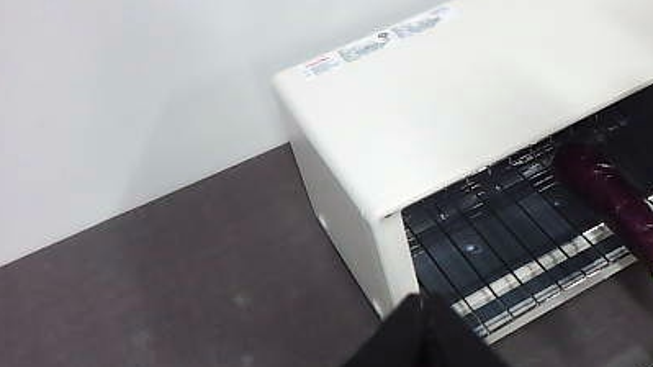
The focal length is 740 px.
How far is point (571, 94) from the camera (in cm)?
55.5
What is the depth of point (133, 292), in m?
0.759
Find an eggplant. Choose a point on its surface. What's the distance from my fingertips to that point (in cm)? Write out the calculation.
Where the fingertips would meet: pixel (428, 346), depth ≈ 12.3 cm
Eggplant: pixel (583, 167), depth ≈ 64.3 cm
Forward = object depth − fingertip depth = 64.3 − 12.3 = 52.0 cm
Right of the fingertips ≈ 13.8 cm
Down from the fingertips ≈ -3.0 cm
Distance = √(forward² + right² + down²) = √(52.0² + 13.8² + (-3.0)²) = 53.9 cm
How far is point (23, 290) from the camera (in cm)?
78.4
